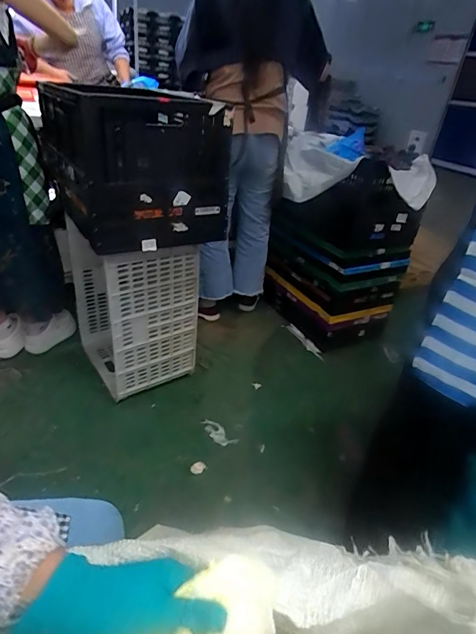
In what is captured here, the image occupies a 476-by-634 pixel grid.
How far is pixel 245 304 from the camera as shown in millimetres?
2335

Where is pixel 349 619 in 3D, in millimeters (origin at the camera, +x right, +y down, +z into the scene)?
(88, 240, 313)

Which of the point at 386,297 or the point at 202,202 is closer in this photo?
the point at 202,202

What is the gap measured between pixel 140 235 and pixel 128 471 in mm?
735

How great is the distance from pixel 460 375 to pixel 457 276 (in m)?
0.202

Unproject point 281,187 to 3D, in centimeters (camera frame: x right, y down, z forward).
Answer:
(23.4, -69.4, 211.0)

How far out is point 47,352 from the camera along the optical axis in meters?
1.739

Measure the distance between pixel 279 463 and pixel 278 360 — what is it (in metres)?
0.612

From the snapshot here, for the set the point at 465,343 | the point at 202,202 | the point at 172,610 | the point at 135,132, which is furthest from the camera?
the point at 202,202

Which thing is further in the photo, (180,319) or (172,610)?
(180,319)

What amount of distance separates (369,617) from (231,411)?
1298 mm

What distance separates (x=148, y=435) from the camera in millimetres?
1387

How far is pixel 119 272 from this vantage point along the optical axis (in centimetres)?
127.1

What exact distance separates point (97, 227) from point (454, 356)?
0.920 meters

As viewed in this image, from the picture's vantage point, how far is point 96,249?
112.2 cm

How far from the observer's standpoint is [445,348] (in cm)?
74.6

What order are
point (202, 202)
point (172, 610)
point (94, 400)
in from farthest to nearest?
1. point (94, 400)
2. point (202, 202)
3. point (172, 610)

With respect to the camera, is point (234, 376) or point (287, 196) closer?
point (234, 376)

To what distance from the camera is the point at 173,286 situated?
1449 millimetres

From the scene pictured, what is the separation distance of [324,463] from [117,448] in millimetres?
702

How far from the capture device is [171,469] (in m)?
1.270

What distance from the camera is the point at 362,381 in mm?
1647

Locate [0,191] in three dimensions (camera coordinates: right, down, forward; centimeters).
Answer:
(-81.9, -43.4, 136.1)
